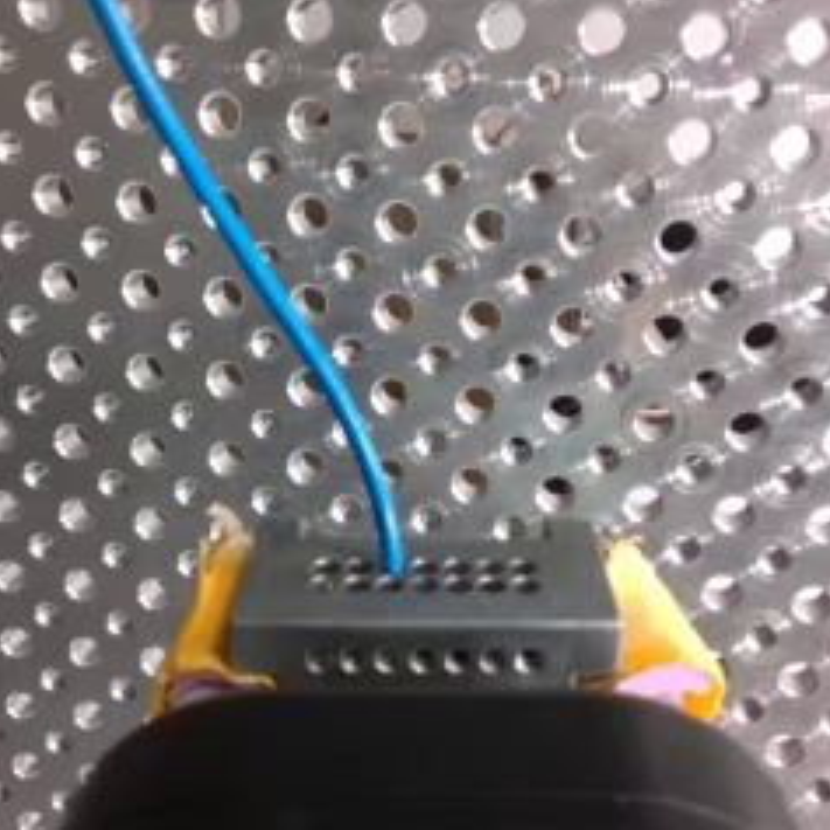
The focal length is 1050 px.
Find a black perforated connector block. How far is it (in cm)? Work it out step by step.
Position in the image: (499, 614)
Edge pixels: (236, 605), (614, 605)
Size in the image = 614 − 236 = 378 px
Real size ≈ 4.3 cm
Depth = focal length × real size / size in the image = 1050 × 4.3 / 378 = 11.9 cm
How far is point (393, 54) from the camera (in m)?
0.220
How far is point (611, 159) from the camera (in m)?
0.219
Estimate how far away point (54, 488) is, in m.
0.270
